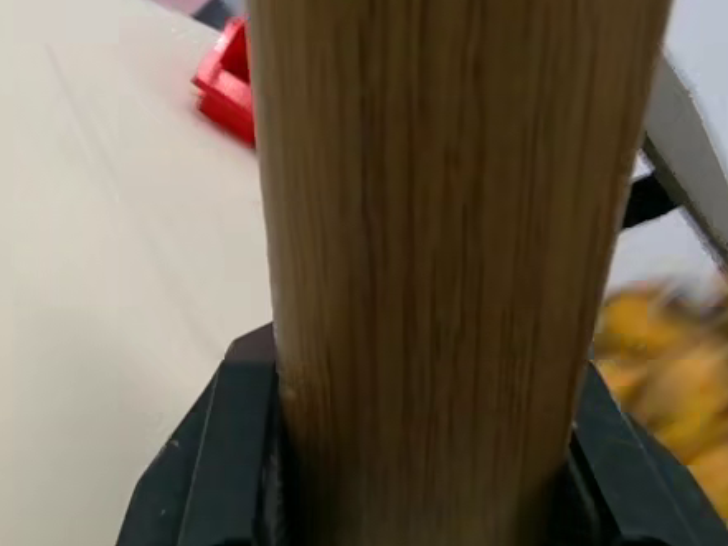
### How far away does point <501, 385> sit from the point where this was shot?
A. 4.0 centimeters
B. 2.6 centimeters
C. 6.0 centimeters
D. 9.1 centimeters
C.

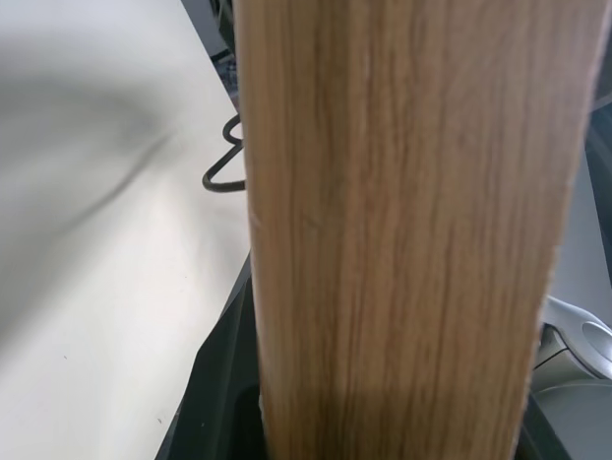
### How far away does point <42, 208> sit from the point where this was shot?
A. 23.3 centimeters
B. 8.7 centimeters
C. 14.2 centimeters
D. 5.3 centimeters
A.

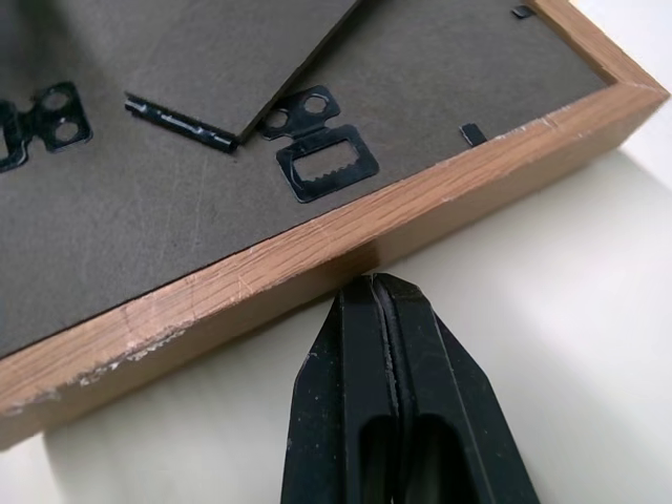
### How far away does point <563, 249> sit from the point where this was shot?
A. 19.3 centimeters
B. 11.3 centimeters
B.

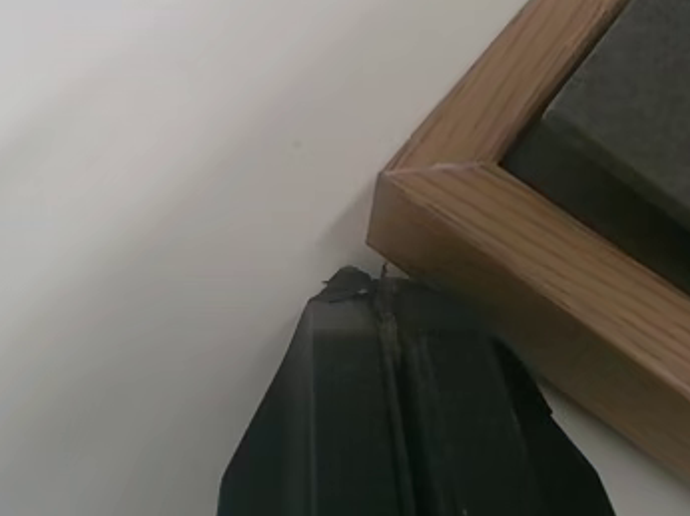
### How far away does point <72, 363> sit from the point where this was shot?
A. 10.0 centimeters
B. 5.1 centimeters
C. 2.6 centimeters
A.

